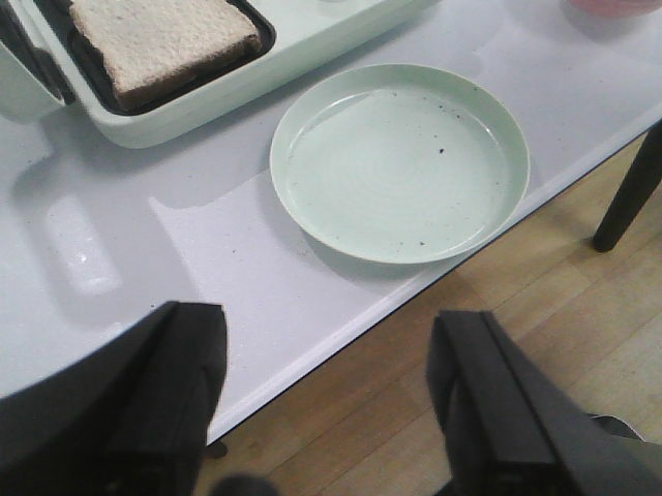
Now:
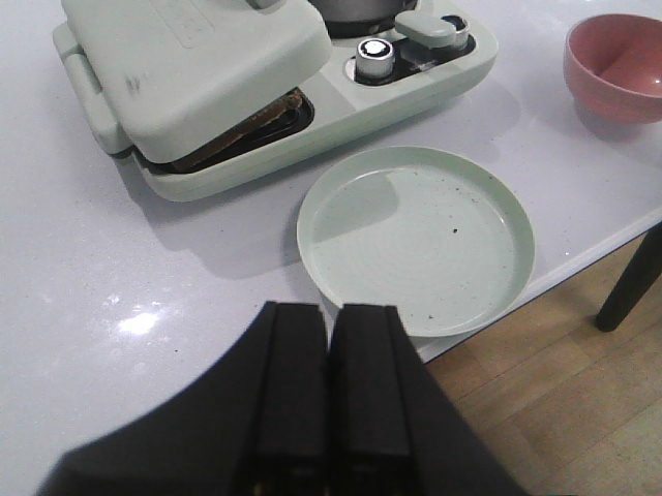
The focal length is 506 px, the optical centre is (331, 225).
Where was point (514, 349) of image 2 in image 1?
[513, 278]
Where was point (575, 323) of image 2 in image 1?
[572, 247]
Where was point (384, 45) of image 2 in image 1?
out of view
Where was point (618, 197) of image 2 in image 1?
[613, 98]
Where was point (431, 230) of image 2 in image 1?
[416, 153]
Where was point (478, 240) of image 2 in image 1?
[467, 158]
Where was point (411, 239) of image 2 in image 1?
[395, 164]
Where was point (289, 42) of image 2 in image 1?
out of view
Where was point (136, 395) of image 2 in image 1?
hidden
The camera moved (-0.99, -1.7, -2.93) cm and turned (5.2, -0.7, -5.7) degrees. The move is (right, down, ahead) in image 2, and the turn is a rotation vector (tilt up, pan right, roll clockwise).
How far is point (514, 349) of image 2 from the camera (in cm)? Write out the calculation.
Match in image 1: (513, 278)
Lens distortion: small
Without the rotation = (513, 278) rotated by (-5.2, 0.7, 5.7) degrees = (514, 344)
Disparity in y = 344 - 349 = -5 px, too small to triangulate
Depth: about 117.5 cm
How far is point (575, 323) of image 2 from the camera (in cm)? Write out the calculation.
Match in image 1: (572, 247)
Lens distortion: small
Without the rotation = (572, 247) rotated by (-5.2, 0.7, 5.7) degrees = (576, 318)
Disparity in y = 318 - 323 = -5 px, too small to triangulate
Depth: about 121.5 cm
